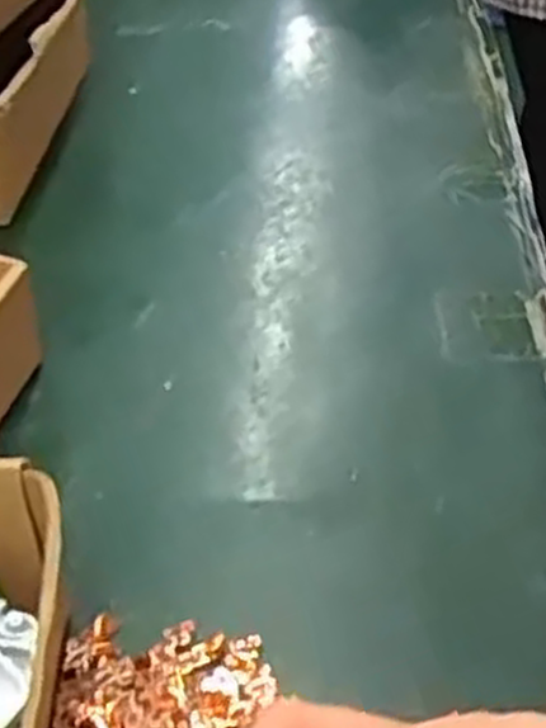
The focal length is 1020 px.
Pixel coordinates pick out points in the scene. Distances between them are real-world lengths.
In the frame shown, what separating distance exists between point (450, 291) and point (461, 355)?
4.4 centimetres

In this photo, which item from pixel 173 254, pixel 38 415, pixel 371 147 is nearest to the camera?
pixel 38 415

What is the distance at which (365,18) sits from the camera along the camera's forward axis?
2.462 feet

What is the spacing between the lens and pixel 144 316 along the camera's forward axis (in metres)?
0.487

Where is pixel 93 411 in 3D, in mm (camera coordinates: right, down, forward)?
(-74, 19, 439)

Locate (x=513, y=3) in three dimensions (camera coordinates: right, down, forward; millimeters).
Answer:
(329, -495, 1336)

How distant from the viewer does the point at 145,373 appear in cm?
45.6

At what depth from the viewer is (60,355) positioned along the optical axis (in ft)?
1.524

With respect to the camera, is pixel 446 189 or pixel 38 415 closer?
pixel 38 415

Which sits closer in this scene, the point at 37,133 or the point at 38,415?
the point at 38,415

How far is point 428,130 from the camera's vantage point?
61.8cm

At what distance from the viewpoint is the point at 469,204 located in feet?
1.774

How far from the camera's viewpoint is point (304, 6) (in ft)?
2.488

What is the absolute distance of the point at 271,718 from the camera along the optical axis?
0.234 metres

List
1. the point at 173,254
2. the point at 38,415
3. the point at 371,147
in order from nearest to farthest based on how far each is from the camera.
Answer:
the point at 38,415
the point at 173,254
the point at 371,147

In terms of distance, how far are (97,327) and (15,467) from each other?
6.68 inches

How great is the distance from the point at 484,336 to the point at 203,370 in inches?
5.04

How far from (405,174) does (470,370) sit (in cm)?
16.0

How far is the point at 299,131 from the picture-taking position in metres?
0.603

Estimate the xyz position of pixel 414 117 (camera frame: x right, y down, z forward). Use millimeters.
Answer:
(90, -157, 629)

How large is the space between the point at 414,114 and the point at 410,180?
9.4 cm

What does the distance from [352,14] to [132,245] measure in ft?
1.075
